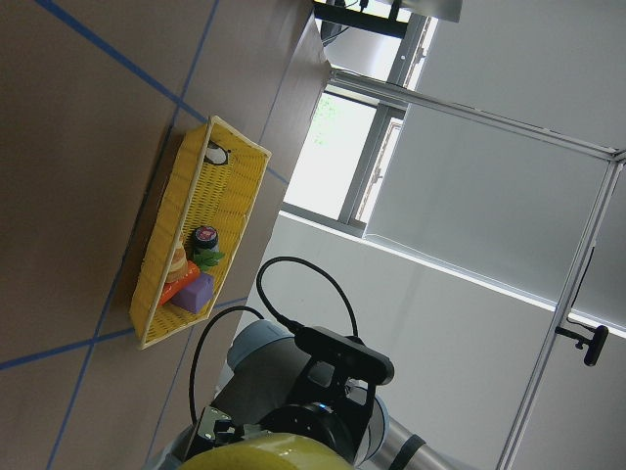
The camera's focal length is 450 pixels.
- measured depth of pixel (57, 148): 506mm
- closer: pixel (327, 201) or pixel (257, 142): pixel (257, 142)
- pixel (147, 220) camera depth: 742mm
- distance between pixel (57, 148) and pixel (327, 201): 2419mm
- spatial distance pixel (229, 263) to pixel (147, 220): 287mm
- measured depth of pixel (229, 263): 1002mm
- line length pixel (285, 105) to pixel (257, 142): 163mm
